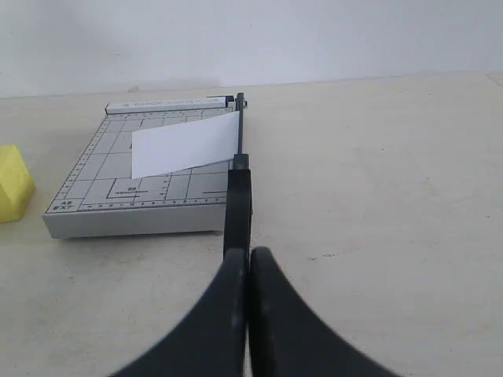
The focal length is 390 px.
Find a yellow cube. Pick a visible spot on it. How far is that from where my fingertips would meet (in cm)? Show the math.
Where the fingertips would meet: at (248, 275), depth ≈ 12.0 cm
Yellow cube: at (16, 182), depth ≈ 42.0 cm
Ahead = object depth − fingertip depth = 42.0 − 12.0 = 30.0 cm
Right of the fingertips ≈ -25.0 cm
Down from the fingertips ≈ -2.1 cm
Total distance = √(ahead² + right² + down²) = √(30.0² + (-25.0)² + (-2.1)²) = 39.1 cm
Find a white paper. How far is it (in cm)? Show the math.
Pixel: (165, 149)
Opposite edges: (132, 156), (237, 135)
Apparent size = √((237 − 132)² + (156 − 135)²) = 107 px
Actual size ≈ 12.2 cm
Distance = focal length × actual size / apparent size = 390 × 12.2 / 107 = 44.5 cm
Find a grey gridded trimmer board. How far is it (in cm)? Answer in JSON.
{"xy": [98, 200], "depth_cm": 37.4}
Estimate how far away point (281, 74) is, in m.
0.66
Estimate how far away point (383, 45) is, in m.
0.62
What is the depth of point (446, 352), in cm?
27.1
